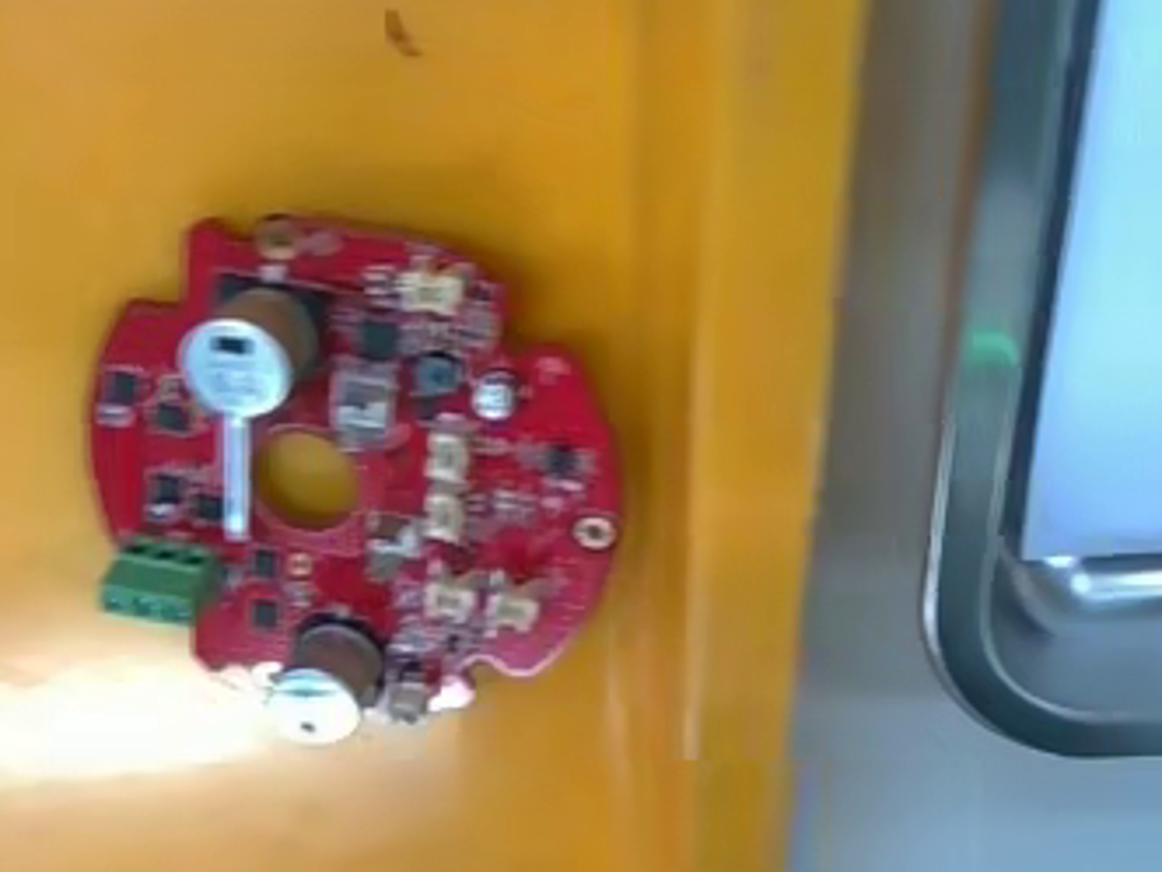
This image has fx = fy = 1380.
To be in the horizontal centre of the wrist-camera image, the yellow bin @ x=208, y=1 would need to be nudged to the right.
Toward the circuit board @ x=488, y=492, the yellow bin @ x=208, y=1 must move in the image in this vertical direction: down.
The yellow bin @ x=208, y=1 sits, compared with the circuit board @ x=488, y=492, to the left in the photo.
